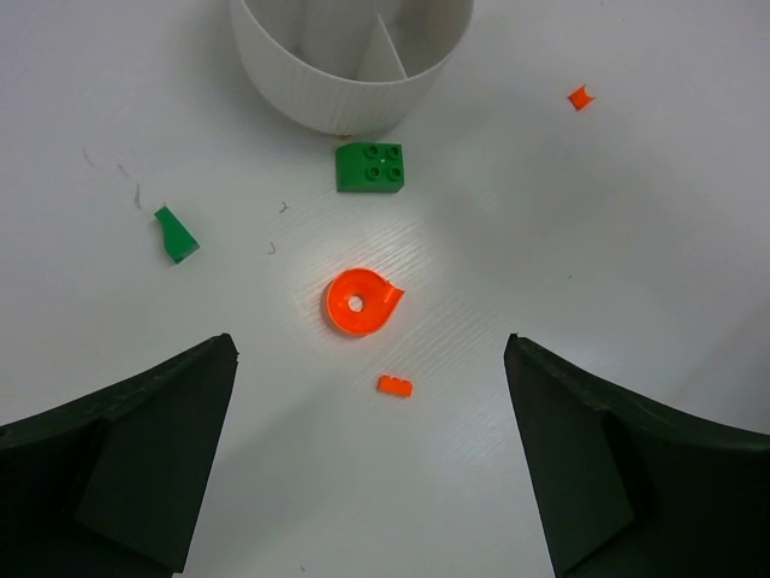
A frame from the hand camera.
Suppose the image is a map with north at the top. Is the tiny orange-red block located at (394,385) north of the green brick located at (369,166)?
no
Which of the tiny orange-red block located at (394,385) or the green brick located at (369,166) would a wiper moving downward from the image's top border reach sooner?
the green brick
